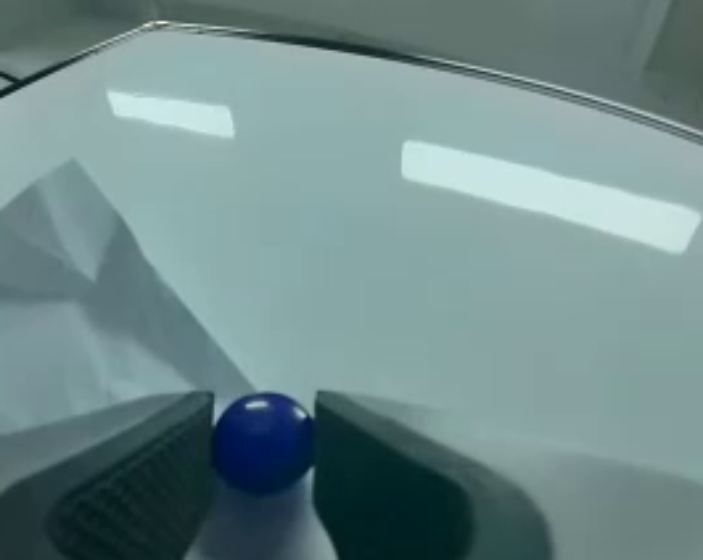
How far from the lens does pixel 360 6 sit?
1.86 meters

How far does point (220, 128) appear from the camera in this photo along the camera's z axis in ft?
0.75

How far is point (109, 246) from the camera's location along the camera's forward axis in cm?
13.1

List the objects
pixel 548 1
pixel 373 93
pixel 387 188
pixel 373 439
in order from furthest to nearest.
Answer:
pixel 548 1 → pixel 373 93 → pixel 387 188 → pixel 373 439

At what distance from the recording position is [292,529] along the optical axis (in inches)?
4.09

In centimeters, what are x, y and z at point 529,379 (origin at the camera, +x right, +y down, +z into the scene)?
(6.1, 3.5, 13.9)

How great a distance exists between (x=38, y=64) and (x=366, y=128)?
126.13 inches

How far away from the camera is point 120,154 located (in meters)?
0.20

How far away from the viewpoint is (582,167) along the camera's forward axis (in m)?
0.23

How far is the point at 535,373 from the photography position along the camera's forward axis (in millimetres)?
141

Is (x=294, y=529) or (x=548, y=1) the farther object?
(x=548, y=1)

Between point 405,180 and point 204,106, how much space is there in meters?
0.15

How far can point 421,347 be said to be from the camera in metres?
0.14

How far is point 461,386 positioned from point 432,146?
14.7cm

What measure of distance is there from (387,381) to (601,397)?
7.6 centimetres

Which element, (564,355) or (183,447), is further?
(564,355)

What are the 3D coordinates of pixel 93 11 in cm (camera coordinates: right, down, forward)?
(-215.4, -228.7, 245.5)

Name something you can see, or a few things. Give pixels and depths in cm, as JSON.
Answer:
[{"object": "blue magnet", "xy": [265, 445], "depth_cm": 10.9}]
